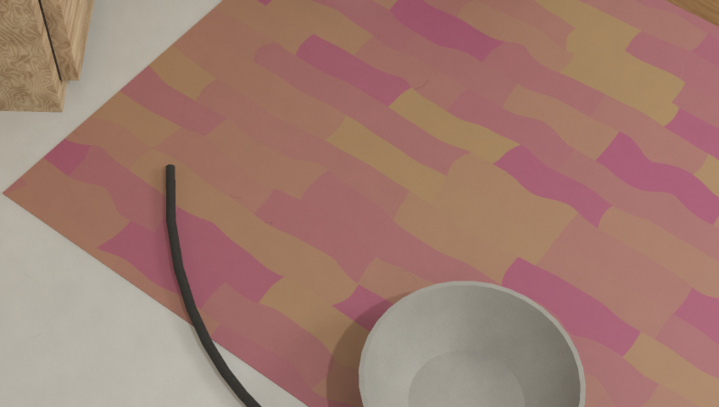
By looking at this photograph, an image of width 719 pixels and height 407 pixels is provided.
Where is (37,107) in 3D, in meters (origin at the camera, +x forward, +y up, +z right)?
(0.825, 0.067, -0.224)

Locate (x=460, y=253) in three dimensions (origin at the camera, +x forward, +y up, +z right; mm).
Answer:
(769, -32, 66)

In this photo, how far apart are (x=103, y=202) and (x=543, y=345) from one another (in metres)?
0.302

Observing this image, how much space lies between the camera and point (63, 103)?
83.1cm

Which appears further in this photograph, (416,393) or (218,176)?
(218,176)

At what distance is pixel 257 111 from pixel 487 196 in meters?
0.173

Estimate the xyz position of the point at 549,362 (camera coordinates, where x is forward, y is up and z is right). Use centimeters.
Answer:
(70.3, -9.4, 11.3)

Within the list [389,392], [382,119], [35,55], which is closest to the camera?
[389,392]

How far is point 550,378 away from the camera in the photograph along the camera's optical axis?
2.295 feet

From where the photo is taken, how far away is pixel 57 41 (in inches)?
31.35

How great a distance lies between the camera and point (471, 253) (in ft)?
2.523

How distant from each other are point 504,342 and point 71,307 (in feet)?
0.882

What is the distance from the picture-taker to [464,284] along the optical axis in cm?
71.4

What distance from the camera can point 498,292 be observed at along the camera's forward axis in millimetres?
713

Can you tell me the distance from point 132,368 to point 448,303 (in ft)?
0.641

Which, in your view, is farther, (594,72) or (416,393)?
(594,72)

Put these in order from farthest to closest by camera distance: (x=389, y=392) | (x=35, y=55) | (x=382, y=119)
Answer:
(x=382, y=119)
(x=35, y=55)
(x=389, y=392)

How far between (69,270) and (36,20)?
0.161 meters

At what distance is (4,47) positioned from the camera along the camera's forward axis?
0.776 metres

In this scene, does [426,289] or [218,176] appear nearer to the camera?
[426,289]

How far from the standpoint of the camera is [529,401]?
0.703 metres

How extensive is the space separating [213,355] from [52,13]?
251 millimetres

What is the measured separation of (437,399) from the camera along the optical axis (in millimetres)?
704
